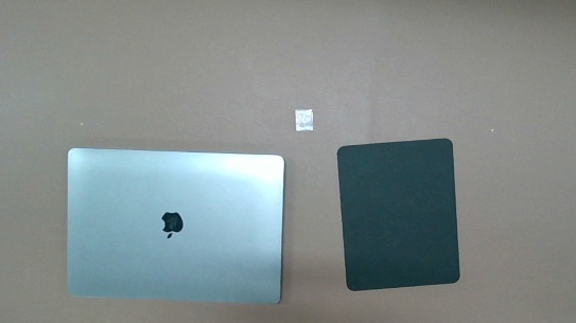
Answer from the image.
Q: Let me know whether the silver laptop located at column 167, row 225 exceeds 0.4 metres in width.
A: No
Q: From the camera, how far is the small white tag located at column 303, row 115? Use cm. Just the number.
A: 58
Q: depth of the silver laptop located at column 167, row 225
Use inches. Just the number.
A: 23
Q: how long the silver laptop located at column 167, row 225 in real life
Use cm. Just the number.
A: 30
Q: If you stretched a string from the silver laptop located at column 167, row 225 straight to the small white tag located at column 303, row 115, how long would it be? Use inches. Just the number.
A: 10
